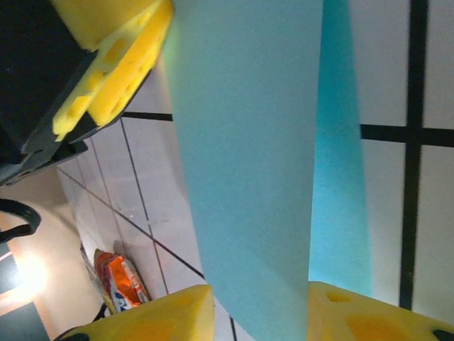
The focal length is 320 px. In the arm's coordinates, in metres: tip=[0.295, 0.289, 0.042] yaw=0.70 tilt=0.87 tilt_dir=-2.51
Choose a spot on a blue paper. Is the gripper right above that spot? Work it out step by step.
Blue paper: pixel (340, 246)
Going straight down, the gripper lands at: (312, 263)
Gap right in the image ≈ 0.006 m
Gap up in the image ≈ 0.008 m
Image right, in the arm's axes = (cos(yaw), sin(yaw)) = (cos(0.70), sin(0.70)) = (0.765, 0.644)
Image up, in the arm's axes = (-sin(yaw), cos(yaw)) = (-0.644, 0.765)
Move = gap right × image right + gap up × image up = 0.006 × (0.765, 0.644) + 0.008 × (-0.644, 0.765) = (-0.001, 0.010) m
Goal = tip + move = (0.295, 0.289) + (-0.001, 0.010) = (0.294, 0.299) m
Distance to move = √((-0.001)² + 0.010²) = 0.010 m
Lined up (within 0.02 m)? 0.010 < 0.02, so yes
